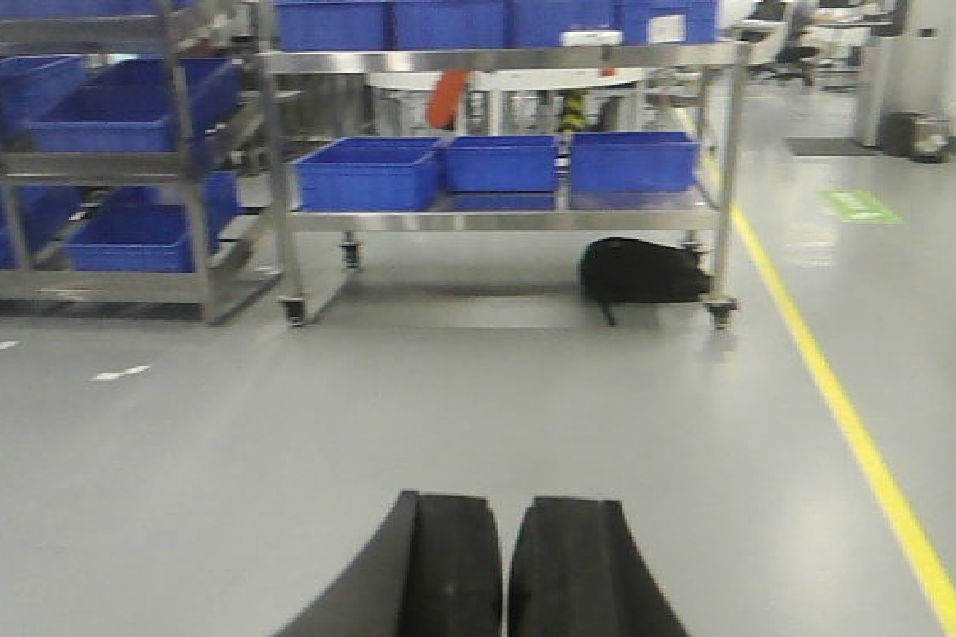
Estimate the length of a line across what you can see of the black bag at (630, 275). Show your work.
Physical size ≈ 42.4 cm
Opposite edges: (580, 289), (696, 257)
Apparent size = sqrt((696 - 580)^2 + (289 - 257)^2) = 120 px
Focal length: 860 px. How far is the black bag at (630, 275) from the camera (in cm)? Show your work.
Depth = focal length * physical size / apparent size = 860 * 42.4 / 120 = 303.9 cm
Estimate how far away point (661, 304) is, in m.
2.99
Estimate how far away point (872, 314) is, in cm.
286.7
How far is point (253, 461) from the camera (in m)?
2.04
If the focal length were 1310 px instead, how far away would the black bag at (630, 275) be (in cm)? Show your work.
Depth = focal length * physical size / apparent size = 1310 * 42.4 / 120 = 462.9 cm
